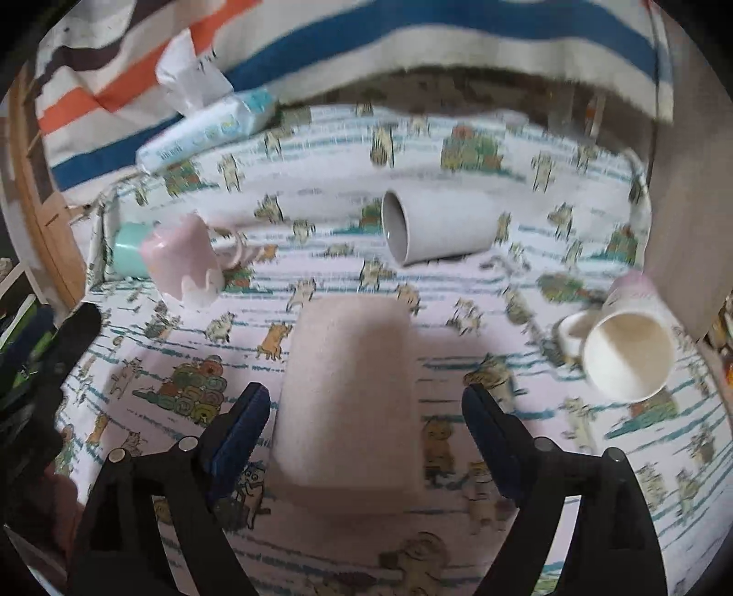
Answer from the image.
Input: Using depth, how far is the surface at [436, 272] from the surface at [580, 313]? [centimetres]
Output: 15.5 cm
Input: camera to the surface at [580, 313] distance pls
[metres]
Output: 0.204 m
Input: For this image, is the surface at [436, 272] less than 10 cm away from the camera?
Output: no
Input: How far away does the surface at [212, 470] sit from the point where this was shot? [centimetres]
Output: 6.1 cm
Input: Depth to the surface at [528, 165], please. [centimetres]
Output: 26.7 cm
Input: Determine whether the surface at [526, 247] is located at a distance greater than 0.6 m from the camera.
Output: no
